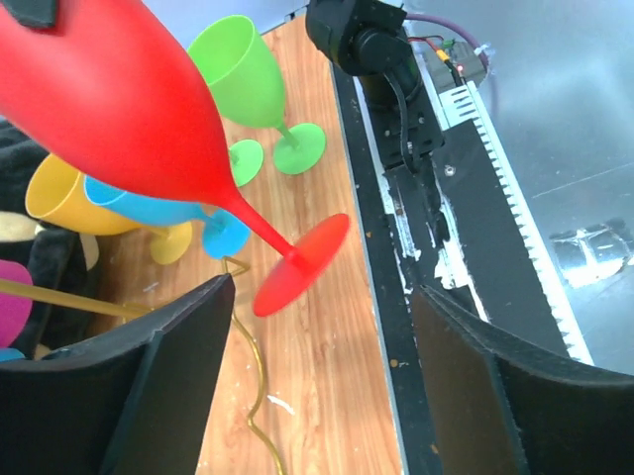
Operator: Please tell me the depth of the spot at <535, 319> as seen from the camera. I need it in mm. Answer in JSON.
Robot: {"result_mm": 316}
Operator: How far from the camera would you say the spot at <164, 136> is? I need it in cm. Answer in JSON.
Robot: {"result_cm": 16.7}
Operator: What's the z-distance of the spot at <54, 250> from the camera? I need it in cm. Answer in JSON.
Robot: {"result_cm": 43.6}
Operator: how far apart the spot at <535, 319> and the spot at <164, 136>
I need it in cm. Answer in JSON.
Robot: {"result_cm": 30.6}
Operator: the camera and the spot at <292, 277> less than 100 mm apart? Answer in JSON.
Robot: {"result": false}
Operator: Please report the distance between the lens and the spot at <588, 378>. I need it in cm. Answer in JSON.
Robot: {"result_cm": 6.2}
